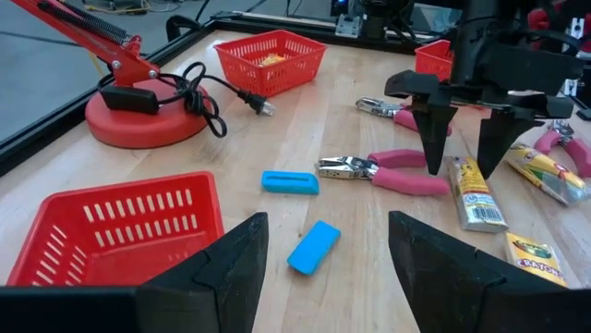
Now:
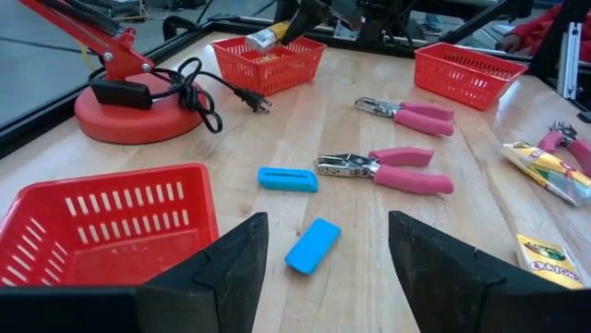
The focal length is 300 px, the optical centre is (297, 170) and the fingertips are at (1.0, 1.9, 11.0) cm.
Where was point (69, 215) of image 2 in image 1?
[87, 221]
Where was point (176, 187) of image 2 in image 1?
[185, 194]
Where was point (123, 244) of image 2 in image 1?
[136, 247]
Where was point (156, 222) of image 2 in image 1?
[167, 226]
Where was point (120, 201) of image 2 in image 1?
[133, 207]
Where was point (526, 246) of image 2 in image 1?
[515, 244]
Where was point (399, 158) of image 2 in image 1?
[397, 160]
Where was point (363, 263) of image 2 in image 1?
[361, 263]
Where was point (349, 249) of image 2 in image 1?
[348, 250]
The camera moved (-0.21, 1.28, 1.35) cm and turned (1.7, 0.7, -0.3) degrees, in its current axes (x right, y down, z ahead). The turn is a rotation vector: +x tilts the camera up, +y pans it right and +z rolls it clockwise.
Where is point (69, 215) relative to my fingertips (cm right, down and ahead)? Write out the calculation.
Match in image 1: (87, 221)
Lens distortion: small
Corrected for the turn = (87, 221) rotated by (-1.7, -0.7, 0.3) degrees = (80, 230)
Shift in y = 230 - 215 = 15 px
Pixels from centre = 230 - 170 = 60 px
Depth = (focal length × move down - pixels from centre × move ahead) / shift = (300 × 1.28 - 60 × 1.35) / 15 = (384 - 81) / 15 = 303 / 15 = 20.2 cm
Right of the camera ≈ -15.6 cm
Down from the camera ≈ 3.1 cm
Offset = (right, down, depth) - fingertips = (-15.6, 3.1, 20.2) - (1.0, 1.9, 11.0) = (-16.6, 1.2, 9.2) cm
Would closing now pinch that exact spot? no
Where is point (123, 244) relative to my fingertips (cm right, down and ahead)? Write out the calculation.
Match in image 1: (136, 247)
Lens distortion: small
Corrected for the turn = (136, 247) rotated by (-1.7, -0.7, 0.3) degrees = (129, 256)
Shift in y = 256 - 244 = 12 px
Pixels from centre = 256 - 170 = 86 px
Depth = (focal length × move down - pixels from centre × move ahead) / shift = (300 × 1.28 - 86 × 1.35) / 12 = (384 - 116.1) / 12 = 267.9 / 12 = 22.3 cm
Right of the camera ≈ -13.1 cm
Down from the camera ≈ 5.6 cm
Offset = (right, down, depth) - fingertips = (-13.1, 5.6, 22.3) - (1.0, 1.9, 11.0) = (-14.1, 3.7, 11.3) cm
Would closing now pinch that exact spot? no
